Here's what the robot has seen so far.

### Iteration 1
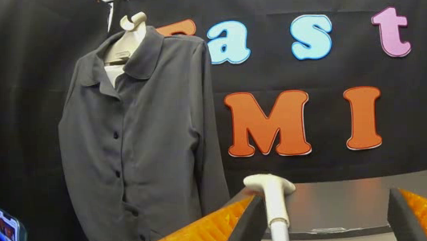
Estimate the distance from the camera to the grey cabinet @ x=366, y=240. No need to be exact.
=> Approx. 36 centimetres.
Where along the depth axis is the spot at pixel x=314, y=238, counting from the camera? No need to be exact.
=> Approx. 39 centimetres.
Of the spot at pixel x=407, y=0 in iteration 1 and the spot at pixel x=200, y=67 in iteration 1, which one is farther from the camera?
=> The spot at pixel x=407, y=0 in iteration 1.
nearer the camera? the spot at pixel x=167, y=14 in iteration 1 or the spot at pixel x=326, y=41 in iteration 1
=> The spot at pixel x=326, y=41 in iteration 1.

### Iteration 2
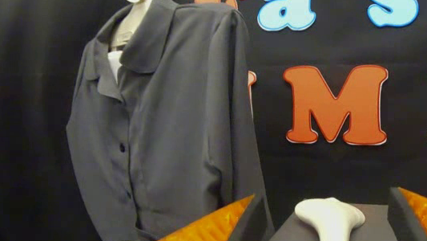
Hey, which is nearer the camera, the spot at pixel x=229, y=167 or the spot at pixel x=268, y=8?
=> The spot at pixel x=229, y=167.
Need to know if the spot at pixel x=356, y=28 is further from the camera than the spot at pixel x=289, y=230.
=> Yes.
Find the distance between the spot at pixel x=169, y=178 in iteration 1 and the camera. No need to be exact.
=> Approx. 55 centimetres.
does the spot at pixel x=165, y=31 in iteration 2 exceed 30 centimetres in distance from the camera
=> Yes.

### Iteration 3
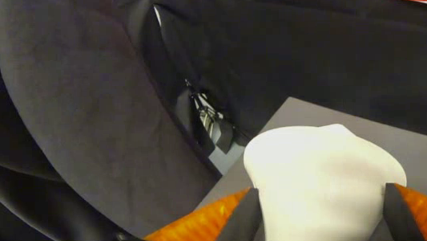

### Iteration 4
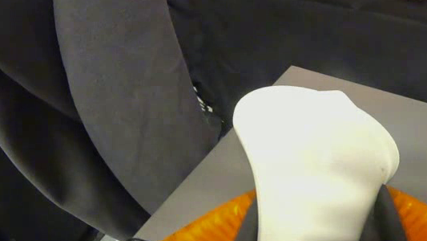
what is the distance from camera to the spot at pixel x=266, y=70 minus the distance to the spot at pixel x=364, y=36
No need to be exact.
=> Approx. 31 centimetres.

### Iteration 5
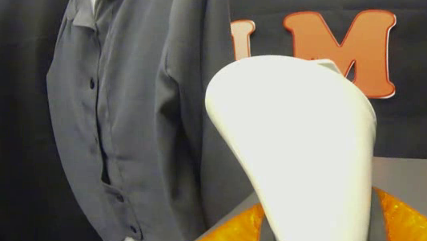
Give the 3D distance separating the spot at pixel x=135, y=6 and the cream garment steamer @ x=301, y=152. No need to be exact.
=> Approx. 32 centimetres.
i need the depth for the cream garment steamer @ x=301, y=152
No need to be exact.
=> Approx. 11 centimetres.
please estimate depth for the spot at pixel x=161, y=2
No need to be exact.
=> Approx. 29 centimetres.
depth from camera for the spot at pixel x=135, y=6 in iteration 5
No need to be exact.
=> Approx. 32 centimetres.
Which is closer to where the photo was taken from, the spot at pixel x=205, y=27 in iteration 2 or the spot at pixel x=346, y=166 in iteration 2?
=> The spot at pixel x=205, y=27 in iteration 2.
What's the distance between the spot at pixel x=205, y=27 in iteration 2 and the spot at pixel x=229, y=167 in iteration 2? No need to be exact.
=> Approx. 23 centimetres.
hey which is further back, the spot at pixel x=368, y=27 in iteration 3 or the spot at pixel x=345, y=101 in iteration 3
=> The spot at pixel x=345, y=101 in iteration 3.
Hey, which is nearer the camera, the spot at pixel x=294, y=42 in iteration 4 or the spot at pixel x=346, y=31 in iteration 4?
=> The spot at pixel x=346, y=31 in iteration 4.
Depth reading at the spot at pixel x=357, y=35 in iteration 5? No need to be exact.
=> Approx. 71 centimetres.
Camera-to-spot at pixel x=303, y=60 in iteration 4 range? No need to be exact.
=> Approx. 76 centimetres.
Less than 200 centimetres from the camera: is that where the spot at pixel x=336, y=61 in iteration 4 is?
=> Yes.
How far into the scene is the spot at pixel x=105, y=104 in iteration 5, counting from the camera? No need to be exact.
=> Approx. 38 centimetres.
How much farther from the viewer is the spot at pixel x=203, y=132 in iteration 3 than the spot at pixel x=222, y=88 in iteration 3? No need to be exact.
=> Approx. 30 centimetres.
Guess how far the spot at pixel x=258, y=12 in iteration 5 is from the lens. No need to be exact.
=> Approx. 89 centimetres.
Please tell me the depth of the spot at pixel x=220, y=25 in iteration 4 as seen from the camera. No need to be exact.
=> Approx. 85 centimetres.
